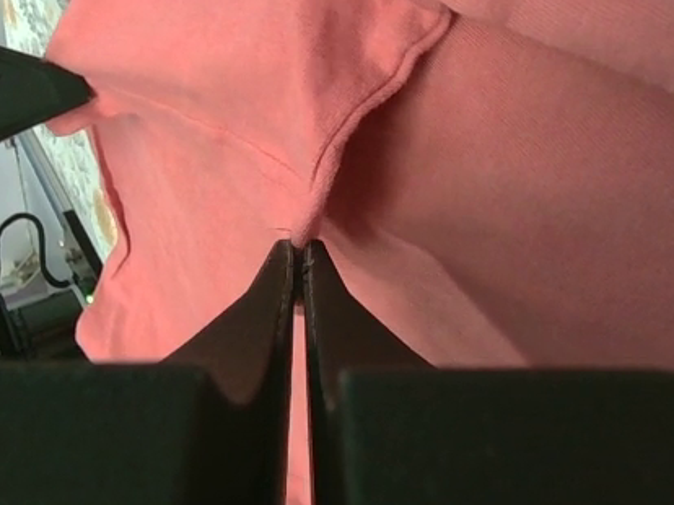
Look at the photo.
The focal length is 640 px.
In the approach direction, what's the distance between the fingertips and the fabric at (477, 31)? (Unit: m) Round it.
The fabric at (477, 31): 0.02 metres.
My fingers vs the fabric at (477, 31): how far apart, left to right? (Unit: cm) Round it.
Probably 3 centimetres right.
